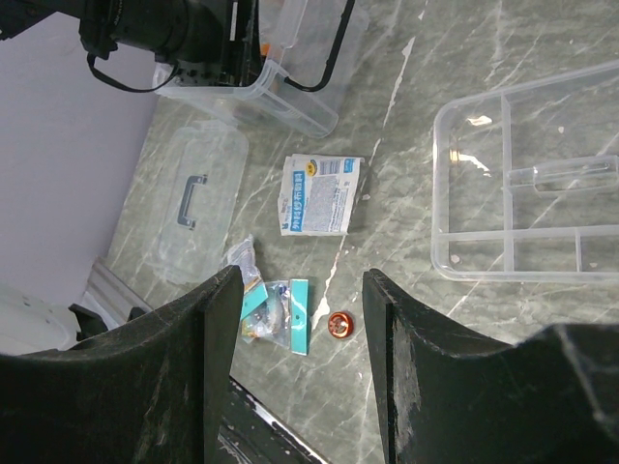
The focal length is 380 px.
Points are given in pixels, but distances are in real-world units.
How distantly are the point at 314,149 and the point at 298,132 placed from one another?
0.123 feet

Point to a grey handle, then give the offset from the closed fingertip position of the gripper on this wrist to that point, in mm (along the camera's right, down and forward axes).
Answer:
(187, 201), offset (-198, -60, 440)

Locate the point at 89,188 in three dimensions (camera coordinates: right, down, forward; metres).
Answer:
(-0.413, -0.075, 0.686)

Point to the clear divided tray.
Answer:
[522, 174]

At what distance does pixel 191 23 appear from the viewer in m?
0.34

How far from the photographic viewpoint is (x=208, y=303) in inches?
4.21

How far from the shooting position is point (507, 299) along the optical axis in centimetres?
29.8

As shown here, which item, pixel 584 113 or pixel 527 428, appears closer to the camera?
pixel 527 428

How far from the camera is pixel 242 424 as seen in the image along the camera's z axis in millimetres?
434

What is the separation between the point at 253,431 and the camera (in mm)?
423

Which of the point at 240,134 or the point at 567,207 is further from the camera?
the point at 240,134

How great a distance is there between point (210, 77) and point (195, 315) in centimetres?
34.8

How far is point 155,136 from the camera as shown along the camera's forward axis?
2.276ft

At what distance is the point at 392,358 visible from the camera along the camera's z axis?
0.10 m

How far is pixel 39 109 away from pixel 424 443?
2.433 feet

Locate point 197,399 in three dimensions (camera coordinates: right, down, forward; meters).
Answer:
(-0.031, 0.044, 0.097)

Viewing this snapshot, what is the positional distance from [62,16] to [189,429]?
730mm

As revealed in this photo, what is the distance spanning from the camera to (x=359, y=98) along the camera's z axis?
0.42 m

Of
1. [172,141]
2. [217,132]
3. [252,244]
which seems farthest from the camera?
[172,141]
